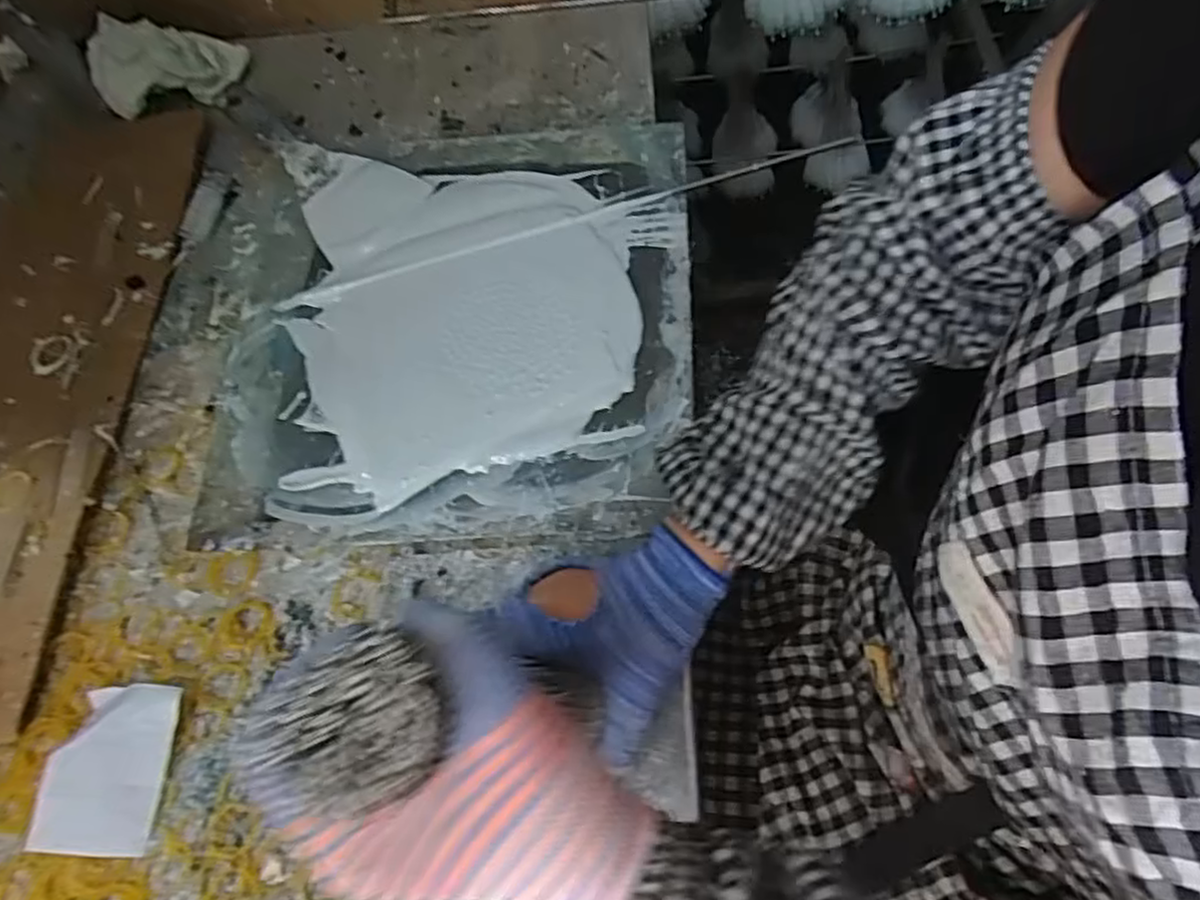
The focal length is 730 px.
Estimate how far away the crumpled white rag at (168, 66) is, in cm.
61.6
